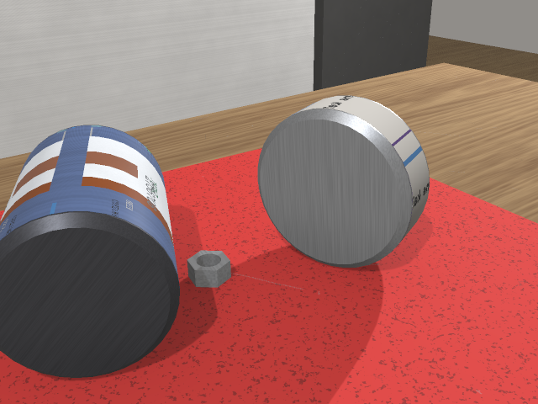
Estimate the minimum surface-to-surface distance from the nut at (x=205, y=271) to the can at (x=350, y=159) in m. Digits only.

0.03

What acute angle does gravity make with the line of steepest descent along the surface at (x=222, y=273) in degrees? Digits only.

1

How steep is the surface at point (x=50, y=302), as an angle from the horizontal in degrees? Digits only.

90

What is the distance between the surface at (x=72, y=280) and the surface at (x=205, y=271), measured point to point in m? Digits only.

0.09

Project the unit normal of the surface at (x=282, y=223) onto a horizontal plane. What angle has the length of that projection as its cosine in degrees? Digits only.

0

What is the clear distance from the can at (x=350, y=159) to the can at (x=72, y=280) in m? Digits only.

0.05

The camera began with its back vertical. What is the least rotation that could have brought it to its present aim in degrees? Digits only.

25

